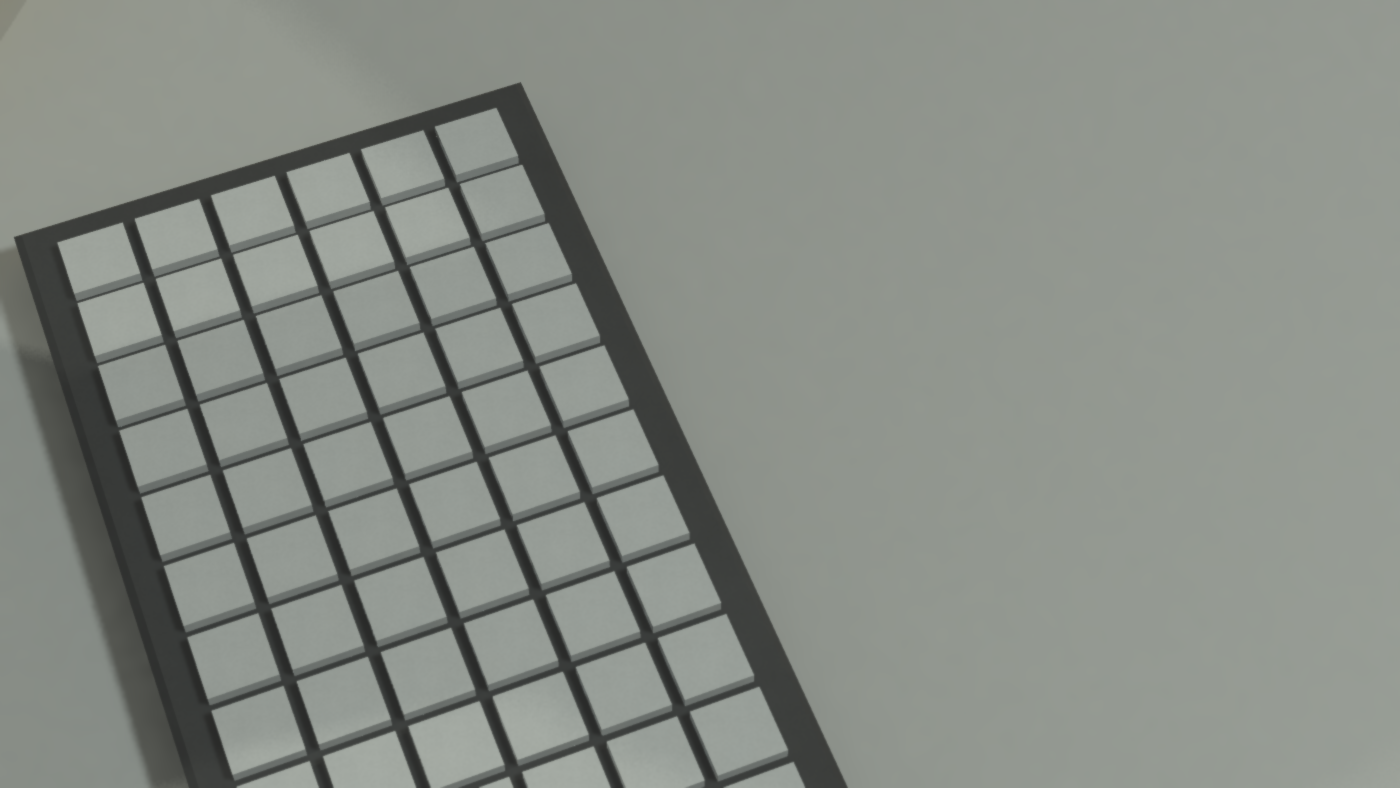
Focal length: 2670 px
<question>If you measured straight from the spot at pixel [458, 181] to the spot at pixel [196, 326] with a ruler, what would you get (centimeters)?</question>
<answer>7.4 centimetres</answer>
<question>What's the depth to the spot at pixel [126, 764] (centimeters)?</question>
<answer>58.3 centimetres</answer>
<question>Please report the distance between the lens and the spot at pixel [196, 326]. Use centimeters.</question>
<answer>62.6 centimetres</answer>
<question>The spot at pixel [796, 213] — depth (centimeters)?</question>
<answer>66.4 centimetres</answer>
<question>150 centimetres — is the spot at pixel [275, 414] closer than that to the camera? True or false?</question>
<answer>true</answer>
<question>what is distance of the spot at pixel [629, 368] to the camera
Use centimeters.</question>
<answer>62.2 centimetres</answer>
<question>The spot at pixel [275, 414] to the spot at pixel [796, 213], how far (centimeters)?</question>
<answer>14.1 centimetres</answer>
